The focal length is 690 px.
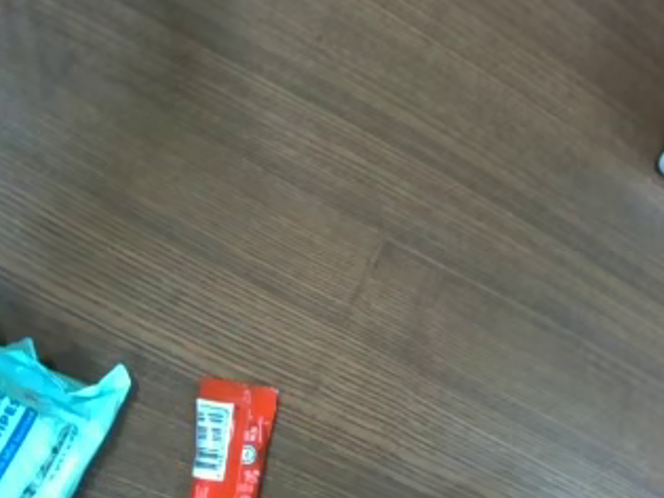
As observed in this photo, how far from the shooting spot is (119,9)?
0.310 m

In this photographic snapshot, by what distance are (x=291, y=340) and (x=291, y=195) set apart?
6.8 centimetres

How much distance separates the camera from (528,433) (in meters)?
0.352

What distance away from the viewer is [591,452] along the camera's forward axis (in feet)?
1.194

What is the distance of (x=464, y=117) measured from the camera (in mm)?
368

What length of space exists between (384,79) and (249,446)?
193 mm

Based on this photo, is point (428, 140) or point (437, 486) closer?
point (437, 486)

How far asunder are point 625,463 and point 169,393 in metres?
0.250

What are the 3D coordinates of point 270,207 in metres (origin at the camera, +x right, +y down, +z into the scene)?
(-0.029, -0.019, 0.321)

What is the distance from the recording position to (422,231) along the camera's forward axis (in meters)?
0.348

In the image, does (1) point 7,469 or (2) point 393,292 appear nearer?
(1) point 7,469

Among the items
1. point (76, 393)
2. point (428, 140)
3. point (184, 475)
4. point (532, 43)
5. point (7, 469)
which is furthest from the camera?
point (532, 43)

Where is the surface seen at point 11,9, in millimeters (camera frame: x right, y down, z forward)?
(-137, -102, 293)

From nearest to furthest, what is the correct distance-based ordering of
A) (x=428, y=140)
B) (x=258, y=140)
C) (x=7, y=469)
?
(x=7, y=469) → (x=258, y=140) → (x=428, y=140)

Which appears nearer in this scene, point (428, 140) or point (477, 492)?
point (477, 492)

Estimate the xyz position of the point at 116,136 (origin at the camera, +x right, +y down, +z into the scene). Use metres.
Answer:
(-0.094, -0.049, 0.301)

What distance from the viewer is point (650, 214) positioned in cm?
40.5

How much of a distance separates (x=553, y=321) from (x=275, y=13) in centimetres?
21.3

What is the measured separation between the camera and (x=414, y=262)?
343 millimetres

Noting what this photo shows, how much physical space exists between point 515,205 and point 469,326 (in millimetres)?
72

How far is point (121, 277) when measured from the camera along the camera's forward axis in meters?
0.291

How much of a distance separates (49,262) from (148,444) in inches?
3.41

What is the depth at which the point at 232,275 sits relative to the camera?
309mm
